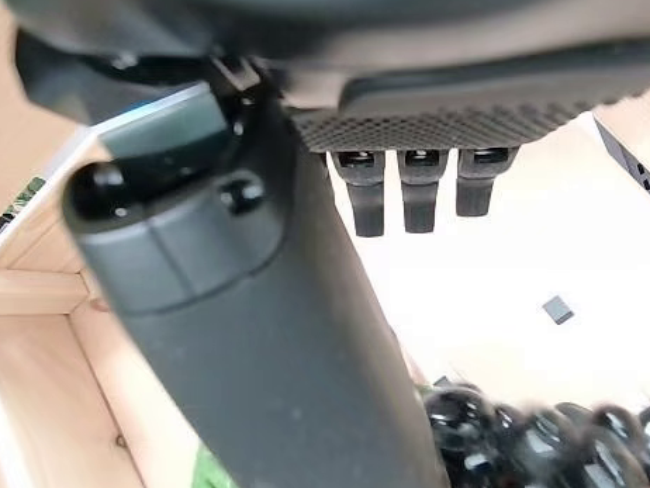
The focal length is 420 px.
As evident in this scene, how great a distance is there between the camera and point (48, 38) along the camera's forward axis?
5.5cm

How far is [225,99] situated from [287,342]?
0.112 ft

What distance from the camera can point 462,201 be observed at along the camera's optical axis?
174 mm

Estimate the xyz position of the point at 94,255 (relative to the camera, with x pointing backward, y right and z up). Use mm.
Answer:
(-55, -28, -1)

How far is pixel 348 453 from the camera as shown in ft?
0.250

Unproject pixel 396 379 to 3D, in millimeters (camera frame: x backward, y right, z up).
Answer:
(-80, 14, -26)

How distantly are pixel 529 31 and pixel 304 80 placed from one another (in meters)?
0.028

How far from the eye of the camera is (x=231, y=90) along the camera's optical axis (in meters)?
0.056

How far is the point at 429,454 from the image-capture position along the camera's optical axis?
9.2 cm

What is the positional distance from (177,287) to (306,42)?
3.4 centimetres

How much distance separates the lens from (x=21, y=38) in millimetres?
60

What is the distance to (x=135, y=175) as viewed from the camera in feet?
0.191

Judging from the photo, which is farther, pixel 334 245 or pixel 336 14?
pixel 334 245

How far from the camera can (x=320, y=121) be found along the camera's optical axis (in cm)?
7.6

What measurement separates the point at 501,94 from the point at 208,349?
56mm

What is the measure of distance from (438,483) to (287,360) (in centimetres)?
6.1

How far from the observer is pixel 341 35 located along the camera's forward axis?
0.048 m

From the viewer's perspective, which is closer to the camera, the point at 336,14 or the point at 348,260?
the point at 336,14

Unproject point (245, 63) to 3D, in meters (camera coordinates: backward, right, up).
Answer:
(-0.055, -0.010, 0.022)

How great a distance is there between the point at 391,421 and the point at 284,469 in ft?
0.070
